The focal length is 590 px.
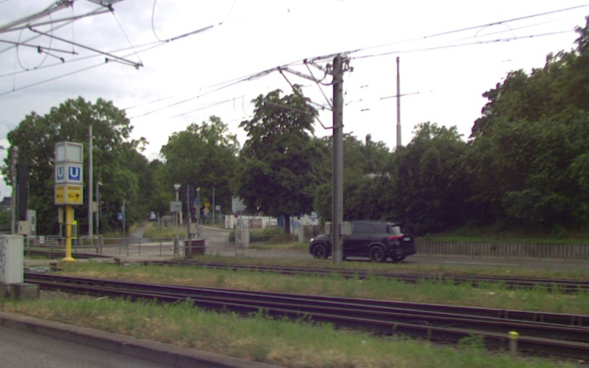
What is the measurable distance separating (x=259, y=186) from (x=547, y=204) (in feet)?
72.5

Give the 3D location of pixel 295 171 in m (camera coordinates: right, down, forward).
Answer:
(0.08, -0.92, 45.06)

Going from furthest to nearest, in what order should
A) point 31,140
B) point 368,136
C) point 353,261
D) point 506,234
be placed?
1. point 31,140
2. point 368,136
3. point 506,234
4. point 353,261

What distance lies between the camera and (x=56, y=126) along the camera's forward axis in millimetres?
70619

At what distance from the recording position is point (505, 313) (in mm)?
9930

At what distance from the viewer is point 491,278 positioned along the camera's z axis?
17375 mm

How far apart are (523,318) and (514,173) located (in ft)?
68.4

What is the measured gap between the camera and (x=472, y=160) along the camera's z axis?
94.5 ft

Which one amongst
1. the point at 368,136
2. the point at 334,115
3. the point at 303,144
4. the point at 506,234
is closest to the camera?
the point at 334,115

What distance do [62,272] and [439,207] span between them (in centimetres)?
1976

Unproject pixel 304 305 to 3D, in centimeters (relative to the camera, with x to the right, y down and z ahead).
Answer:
(20, 230, 1137)

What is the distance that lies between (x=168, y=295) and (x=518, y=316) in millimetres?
6833

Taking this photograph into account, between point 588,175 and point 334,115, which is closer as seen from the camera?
point 334,115

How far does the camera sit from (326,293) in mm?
13174

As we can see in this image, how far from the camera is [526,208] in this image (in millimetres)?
28152

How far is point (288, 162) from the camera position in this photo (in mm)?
44039

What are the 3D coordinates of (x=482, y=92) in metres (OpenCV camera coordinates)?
(18.32, -8.62, 59.24)

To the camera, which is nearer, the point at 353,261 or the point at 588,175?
the point at 353,261

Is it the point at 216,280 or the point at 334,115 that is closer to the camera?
the point at 216,280

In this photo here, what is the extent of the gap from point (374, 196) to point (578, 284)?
16.9 metres

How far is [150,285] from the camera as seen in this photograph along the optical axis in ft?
47.1

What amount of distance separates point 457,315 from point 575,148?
20135mm

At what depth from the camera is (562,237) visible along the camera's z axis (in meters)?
27.5
